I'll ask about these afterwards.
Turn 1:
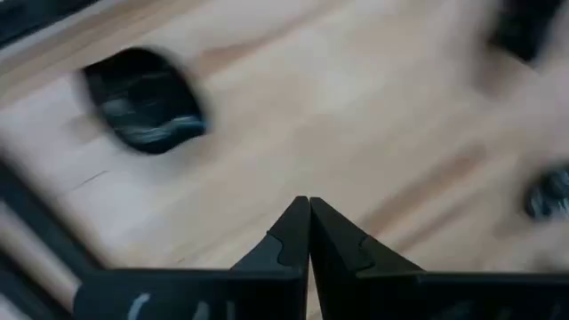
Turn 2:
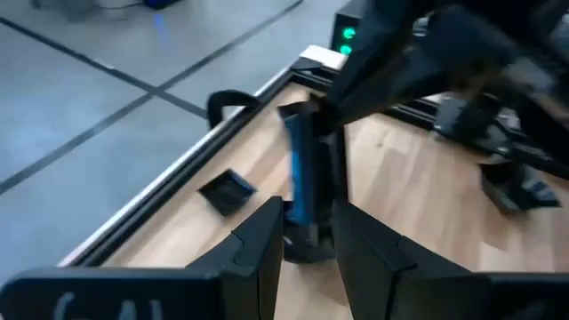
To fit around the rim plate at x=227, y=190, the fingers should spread 5.9 centimetres.
